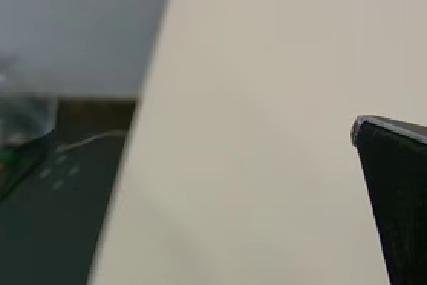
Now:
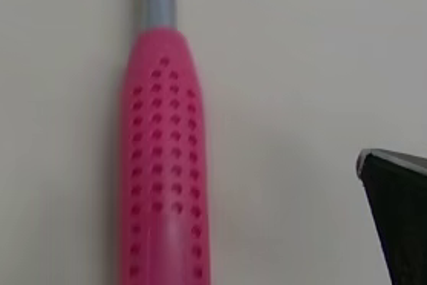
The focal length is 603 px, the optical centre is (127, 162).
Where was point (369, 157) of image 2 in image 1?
on the gripper
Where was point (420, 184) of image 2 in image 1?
on the gripper
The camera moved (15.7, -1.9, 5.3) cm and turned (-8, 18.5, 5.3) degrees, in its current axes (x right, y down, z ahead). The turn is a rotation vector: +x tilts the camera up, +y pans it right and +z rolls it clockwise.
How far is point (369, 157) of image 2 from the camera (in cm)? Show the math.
Same point in image 1: it moves with the camera, so can't triangulate
Estimated depth ≈ 9.8 cm
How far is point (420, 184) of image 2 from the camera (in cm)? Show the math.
Same point in image 1: it moves with the camera, so can't triangulate
Estimated depth ≈ 8.1 cm
